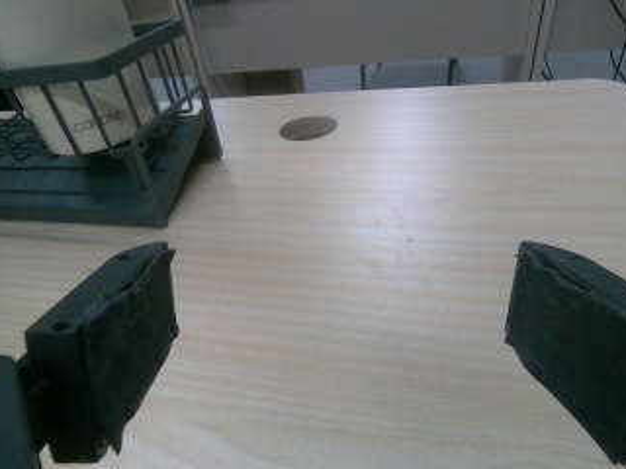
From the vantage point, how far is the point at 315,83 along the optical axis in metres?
2.331

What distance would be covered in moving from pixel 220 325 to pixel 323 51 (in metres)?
1.500

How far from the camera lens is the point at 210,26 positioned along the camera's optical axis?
60.97 inches

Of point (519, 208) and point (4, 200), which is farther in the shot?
point (4, 200)

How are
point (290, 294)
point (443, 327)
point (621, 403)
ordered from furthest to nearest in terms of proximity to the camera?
point (290, 294) → point (443, 327) → point (621, 403)

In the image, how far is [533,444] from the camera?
14.2 centimetres

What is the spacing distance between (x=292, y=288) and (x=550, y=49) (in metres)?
1.512

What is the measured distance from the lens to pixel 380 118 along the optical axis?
369 mm

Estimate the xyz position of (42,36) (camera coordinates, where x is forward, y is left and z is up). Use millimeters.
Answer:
(220, 144, 106)

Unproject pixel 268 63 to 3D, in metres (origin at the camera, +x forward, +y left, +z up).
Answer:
(1.604, 0.167, 0.649)

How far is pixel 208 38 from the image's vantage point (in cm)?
158.3

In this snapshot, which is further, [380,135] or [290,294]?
[380,135]

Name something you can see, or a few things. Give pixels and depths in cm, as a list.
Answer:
- tumbler [55,32]: 22.1 cm
- basket [51,184]: 29.7 cm

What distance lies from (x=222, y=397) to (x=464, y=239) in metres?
0.146

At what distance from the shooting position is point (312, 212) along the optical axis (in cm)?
26.6

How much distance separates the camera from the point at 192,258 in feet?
0.797

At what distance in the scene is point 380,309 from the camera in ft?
0.646

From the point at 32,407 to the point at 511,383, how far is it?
155 mm
